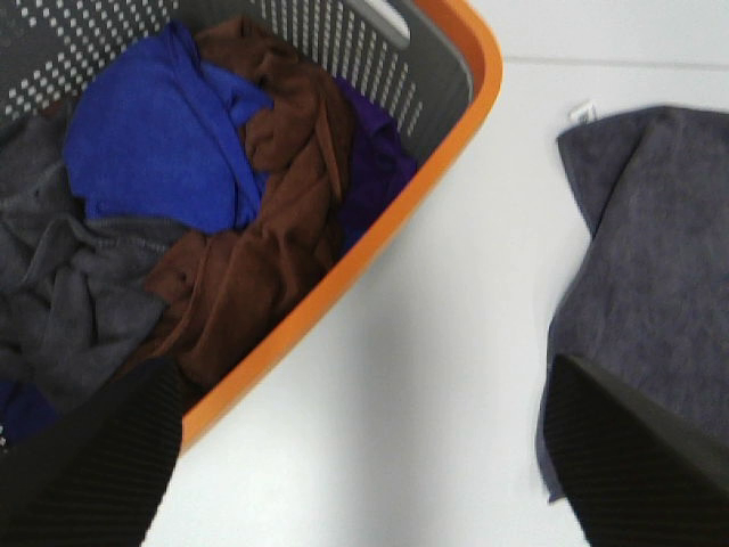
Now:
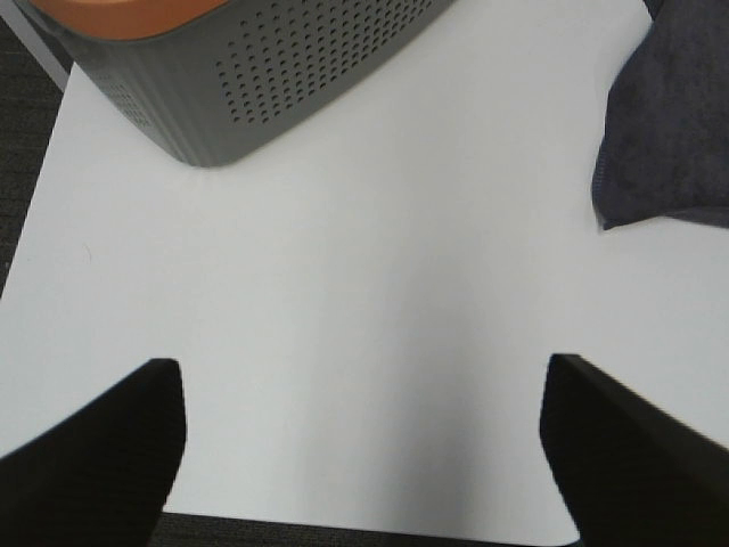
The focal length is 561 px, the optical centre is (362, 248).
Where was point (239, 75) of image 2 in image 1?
hidden
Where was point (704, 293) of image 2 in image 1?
out of view
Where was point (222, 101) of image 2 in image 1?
hidden
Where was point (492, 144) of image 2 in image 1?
[435, 404]
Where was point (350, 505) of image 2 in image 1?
out of view
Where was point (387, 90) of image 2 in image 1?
[323, 350]
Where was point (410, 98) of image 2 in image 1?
[348, 358]
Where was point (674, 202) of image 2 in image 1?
hidden
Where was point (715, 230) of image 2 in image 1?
hidden
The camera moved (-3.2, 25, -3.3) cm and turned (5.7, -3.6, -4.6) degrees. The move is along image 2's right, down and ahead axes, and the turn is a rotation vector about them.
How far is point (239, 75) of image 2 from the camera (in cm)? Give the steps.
Same point in image 1: hidden, so can't triangulate
Depth ≈ 34.9 cm
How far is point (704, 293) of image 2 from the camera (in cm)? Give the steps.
Same point in image 1: out of view, so can't triangulate
Depth ≈ 41.2 cm
